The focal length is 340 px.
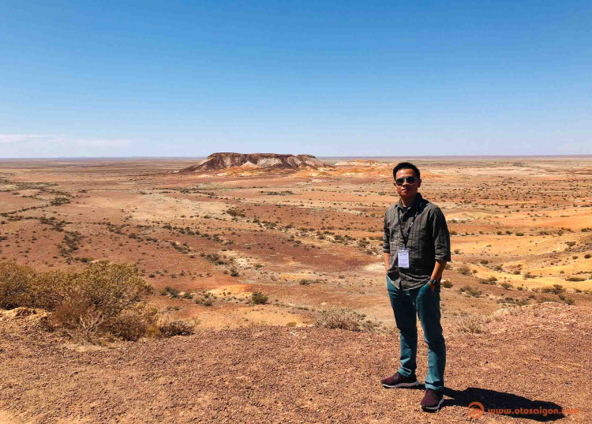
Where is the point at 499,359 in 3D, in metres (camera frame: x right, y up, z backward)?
(3.12, -2.27, -5.20)

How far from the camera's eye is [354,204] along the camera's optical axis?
51219 millimetres

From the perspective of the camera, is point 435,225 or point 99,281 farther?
point 99,281

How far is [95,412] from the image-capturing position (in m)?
3.97

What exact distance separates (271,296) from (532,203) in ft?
158

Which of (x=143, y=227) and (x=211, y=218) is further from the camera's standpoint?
(x=211, y=218)

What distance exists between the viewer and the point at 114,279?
9039 mm

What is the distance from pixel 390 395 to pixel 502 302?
12456mm

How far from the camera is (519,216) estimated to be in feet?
124

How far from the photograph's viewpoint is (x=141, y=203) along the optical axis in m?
51.0

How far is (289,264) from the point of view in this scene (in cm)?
2192

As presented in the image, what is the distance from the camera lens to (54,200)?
50719mm

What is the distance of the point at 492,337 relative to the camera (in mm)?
6094

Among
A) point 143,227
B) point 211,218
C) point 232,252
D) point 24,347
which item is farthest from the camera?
point 211,218

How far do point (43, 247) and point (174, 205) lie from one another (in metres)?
24.5

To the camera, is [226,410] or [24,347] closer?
[226,410]

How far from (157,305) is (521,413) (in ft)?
41.9

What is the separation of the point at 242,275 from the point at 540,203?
47594 mm

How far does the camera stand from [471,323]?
6.72 meters

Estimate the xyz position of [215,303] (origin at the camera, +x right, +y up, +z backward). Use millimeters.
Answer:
(-3382, -3865, -14281)

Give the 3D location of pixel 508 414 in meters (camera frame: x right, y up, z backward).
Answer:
(2.38, -2.27, -3.79)

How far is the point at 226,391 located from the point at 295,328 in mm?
2904

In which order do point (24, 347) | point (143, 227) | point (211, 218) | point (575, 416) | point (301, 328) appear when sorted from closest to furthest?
point (575, 416) < point (24, 347) < point (301, 328) < point (143, 227) < point (211, 218)
